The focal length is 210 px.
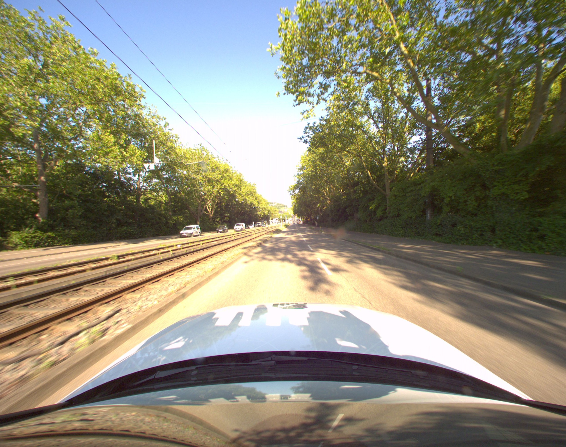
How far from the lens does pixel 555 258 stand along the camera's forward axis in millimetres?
6942

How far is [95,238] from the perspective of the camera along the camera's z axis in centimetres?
2190

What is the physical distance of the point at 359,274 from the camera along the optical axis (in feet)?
20.6

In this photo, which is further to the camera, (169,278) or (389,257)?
(389,257)

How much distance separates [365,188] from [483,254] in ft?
50.9

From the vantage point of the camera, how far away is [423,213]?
1586cm

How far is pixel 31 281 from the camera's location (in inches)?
246

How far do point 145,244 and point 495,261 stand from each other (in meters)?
25.5

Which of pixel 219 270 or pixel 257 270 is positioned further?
pixel 257 270

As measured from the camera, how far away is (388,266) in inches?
295

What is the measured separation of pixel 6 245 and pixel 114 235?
29.3 ft

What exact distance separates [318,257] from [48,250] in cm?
2076

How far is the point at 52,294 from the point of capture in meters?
4.52

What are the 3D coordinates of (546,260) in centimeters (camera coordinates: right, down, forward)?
(814, 119, 665)

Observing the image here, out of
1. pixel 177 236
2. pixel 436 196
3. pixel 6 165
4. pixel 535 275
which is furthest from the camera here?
pixel 177 236

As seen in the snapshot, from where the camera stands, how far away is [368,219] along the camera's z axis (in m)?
25.1

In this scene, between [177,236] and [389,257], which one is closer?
[389,257]

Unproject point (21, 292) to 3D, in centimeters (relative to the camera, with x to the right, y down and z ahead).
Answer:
(-561, 147, 447)

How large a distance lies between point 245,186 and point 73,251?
6471 cm

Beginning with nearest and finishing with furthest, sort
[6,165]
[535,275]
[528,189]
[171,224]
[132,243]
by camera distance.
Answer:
[535,275] < [528,189] < [6,165] < [132,243] < [171,224]

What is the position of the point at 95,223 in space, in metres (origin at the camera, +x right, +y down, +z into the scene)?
(-20.59, 0.16, 22.81)

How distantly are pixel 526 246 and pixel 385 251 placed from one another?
5016 mm

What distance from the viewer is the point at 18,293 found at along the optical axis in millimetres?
4471
